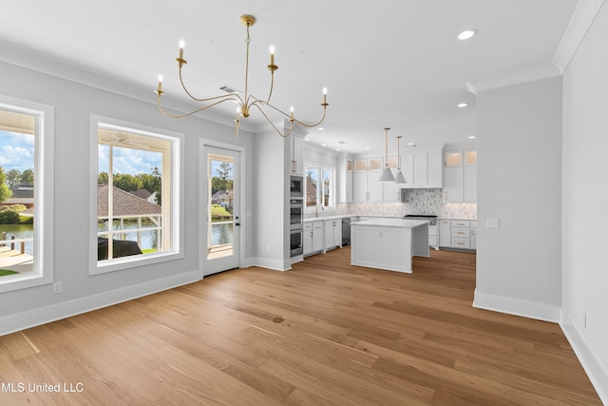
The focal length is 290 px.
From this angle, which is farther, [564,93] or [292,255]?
[292,255]

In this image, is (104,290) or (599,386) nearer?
(599,386)

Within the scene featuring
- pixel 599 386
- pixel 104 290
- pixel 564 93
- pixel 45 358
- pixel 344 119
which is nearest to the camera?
pixel 599 386

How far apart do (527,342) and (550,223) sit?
129 centimetres

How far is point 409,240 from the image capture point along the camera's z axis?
518 cm

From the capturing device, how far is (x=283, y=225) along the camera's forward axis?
212 inches

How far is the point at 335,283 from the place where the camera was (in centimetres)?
457

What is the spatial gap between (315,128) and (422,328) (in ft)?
13.7

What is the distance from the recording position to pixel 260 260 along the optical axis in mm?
5668

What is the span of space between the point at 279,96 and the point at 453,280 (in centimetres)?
395

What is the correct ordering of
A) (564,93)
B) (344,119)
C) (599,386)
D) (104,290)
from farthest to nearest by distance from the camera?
(344,119), (104,290), (564,93), (599,386)

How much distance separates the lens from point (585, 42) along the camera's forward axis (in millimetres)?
2355

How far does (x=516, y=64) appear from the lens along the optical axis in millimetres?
3043

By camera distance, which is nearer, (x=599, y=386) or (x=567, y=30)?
(x=599, y=386)

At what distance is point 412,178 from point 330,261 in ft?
11.8

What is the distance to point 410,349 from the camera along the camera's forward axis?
2557 mm

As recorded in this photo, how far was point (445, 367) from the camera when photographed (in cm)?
228

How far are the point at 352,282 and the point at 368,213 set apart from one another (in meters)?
4.83

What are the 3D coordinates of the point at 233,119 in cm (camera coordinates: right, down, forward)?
(-124, -146, 508)

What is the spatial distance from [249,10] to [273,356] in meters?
2.75

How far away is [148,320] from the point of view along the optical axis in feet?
10.2

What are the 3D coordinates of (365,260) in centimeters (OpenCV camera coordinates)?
(121, 113, 574)

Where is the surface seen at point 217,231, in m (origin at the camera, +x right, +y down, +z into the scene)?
(-1.52, 0.50, 5.09)
